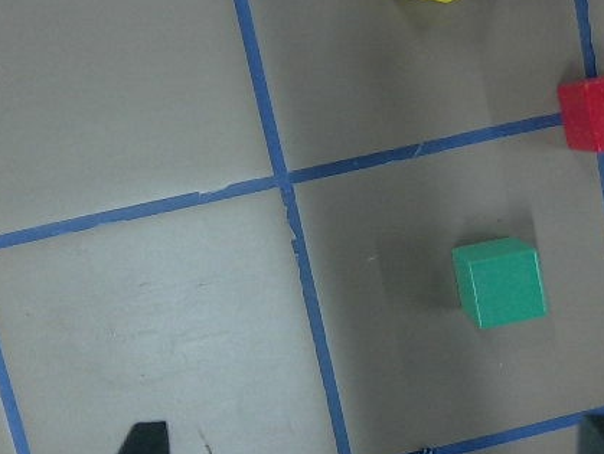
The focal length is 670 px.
The range from the camera to pixel (541, 23) is 48.3 cm.
The distance from the camera to pixel (203, 28) is 47.5 cm.
In camera coordinates, pixel (62, 448) has a depth of 52.9 cm.
